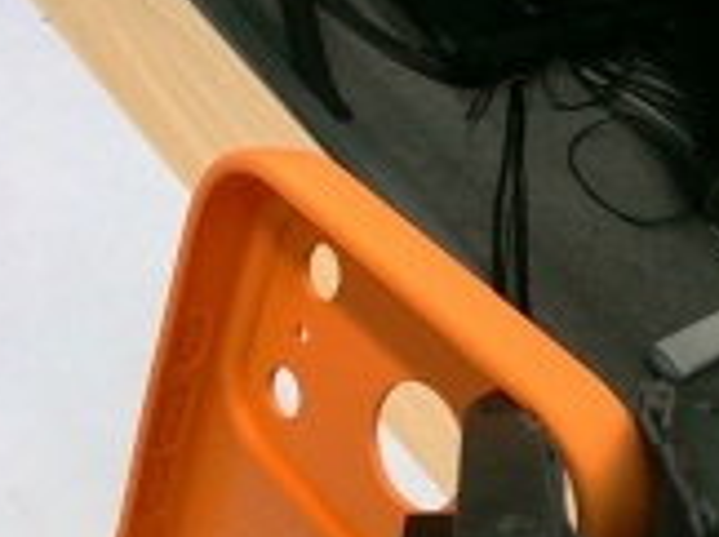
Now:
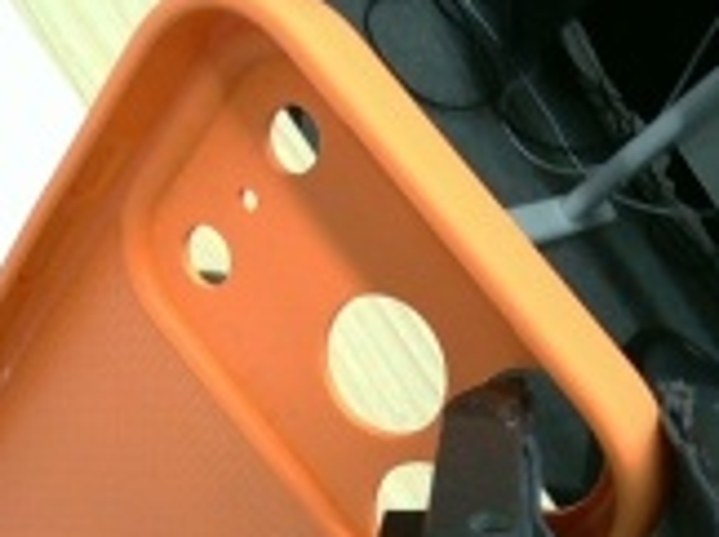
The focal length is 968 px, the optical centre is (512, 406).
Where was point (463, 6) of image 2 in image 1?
[658, 124]
